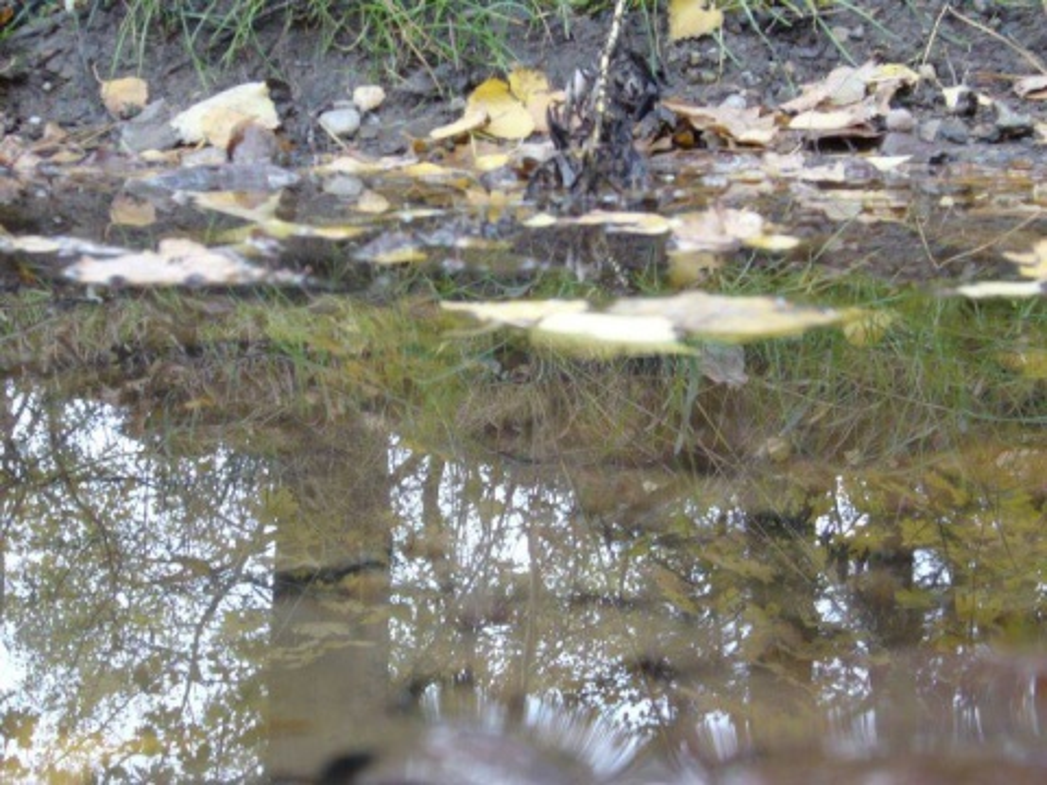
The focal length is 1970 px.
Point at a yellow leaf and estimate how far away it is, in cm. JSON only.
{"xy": [223, 110], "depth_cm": 110.1}
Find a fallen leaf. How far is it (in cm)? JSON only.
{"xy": [731, 315], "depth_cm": 69.1}
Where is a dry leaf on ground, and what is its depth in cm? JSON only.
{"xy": [173, 267], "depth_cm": 76.5}
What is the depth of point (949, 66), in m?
1.141
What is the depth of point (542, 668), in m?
0.501
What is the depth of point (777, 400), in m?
0.616
